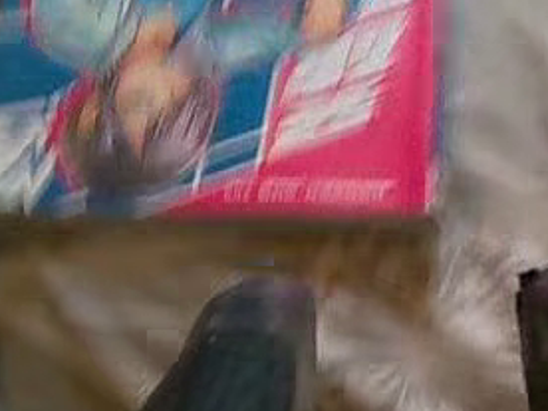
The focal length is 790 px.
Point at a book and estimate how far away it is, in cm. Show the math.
Position in the image: (217, 32)
Endpoints: (0, 1), (442, 4)
Size in pixels = √((442 − 0)² + (4 − 1)²) = 442 px
Actual size ≈ 14.8 cm
Distance from the camera = focal length × actual size / size in pixels = 790 × 14.8 / 442 = 26.5 cm
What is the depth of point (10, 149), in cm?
24.6
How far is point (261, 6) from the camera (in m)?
0.264
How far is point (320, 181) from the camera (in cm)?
23.7
